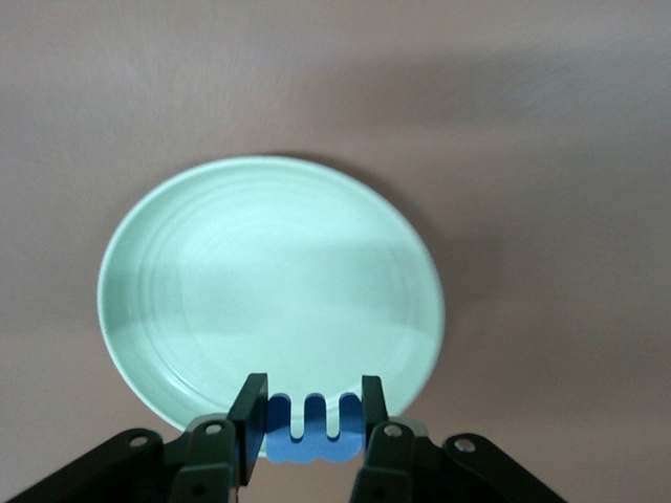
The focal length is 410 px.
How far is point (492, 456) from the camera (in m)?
0.104
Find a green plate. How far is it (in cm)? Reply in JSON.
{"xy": [255, 264], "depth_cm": 24.4}
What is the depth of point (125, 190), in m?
0.234
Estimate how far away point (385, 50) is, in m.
0.207
